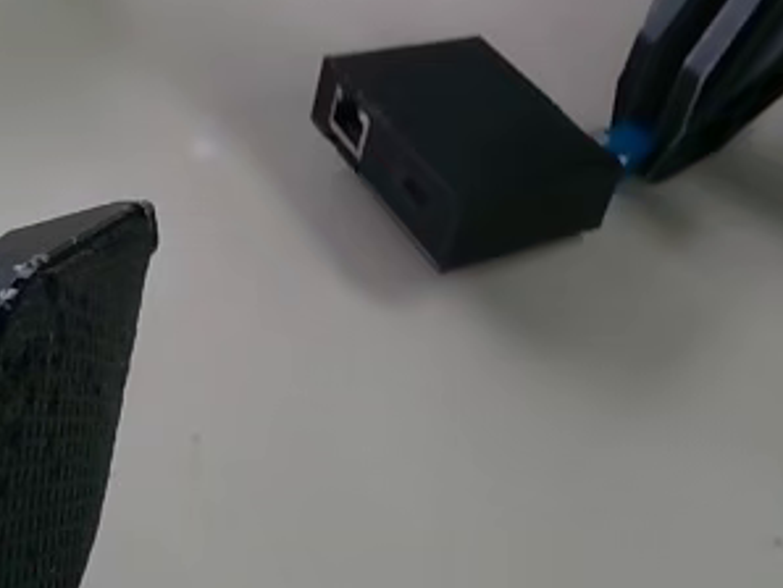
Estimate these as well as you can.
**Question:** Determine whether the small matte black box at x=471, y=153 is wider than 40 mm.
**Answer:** yes

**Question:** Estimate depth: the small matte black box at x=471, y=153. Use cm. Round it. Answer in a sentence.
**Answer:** The small matte black box at x=471, y=153 sits 20 cm from the camera.

